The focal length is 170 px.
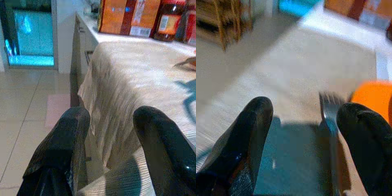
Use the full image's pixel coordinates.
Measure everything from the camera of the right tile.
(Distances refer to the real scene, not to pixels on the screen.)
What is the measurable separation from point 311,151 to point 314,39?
0.233 meters

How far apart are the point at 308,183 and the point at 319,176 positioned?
0.038 ft

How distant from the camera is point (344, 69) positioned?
0.261 metres

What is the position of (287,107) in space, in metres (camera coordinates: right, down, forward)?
(-0.008, 0.011, 0.186)

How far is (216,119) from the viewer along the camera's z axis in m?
0.162

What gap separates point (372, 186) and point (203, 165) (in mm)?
67

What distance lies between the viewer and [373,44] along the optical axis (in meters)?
0.353

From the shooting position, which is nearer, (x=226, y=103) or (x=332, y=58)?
(x=226, y=103)

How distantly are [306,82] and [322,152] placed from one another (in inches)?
3.96

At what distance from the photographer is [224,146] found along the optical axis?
0.061 metres

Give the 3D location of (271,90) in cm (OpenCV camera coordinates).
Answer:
(-2.7, -0.9, 20.2)

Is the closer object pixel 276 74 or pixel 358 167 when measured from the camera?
pixel 358 167

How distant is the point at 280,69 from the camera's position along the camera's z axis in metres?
0.235

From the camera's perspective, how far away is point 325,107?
19.5cm

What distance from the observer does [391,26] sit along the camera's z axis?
35.0cm

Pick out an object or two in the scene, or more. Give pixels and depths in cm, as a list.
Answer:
- metal fork (330, 109): 19.4 cm

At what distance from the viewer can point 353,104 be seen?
0.094 m

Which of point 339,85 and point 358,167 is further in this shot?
point 339,85
